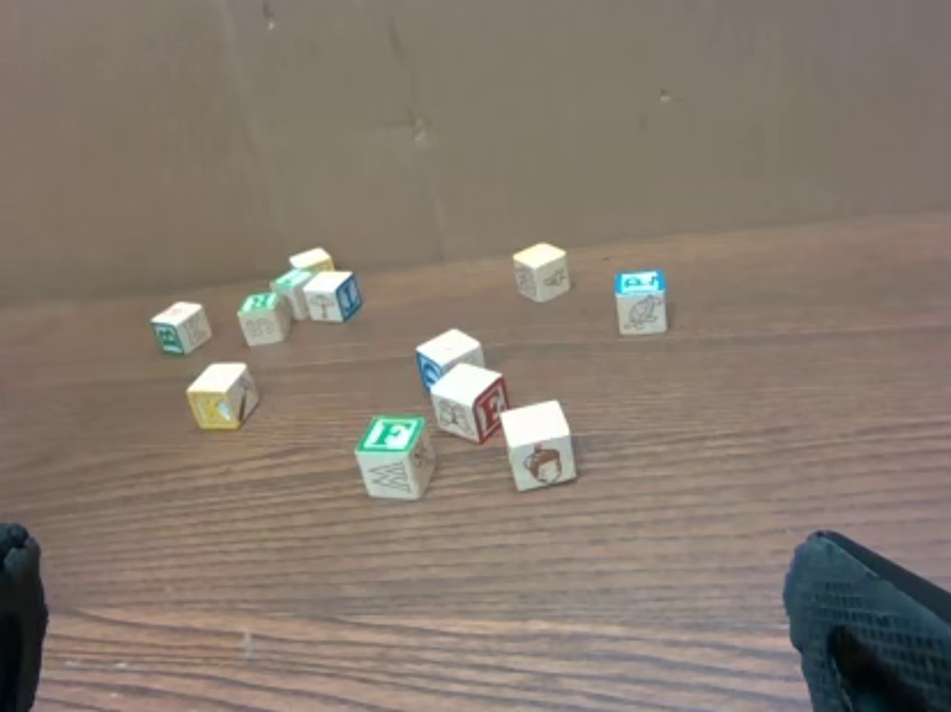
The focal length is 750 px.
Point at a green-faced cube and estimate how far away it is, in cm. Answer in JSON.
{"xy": [263, 309], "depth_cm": 57.0}
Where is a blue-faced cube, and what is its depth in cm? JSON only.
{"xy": [636, 284], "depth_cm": 47.9}
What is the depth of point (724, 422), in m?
0.39
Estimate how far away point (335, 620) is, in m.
0.33
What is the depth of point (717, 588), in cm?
30.1
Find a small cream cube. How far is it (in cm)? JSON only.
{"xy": [539, 263], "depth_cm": 54.1}
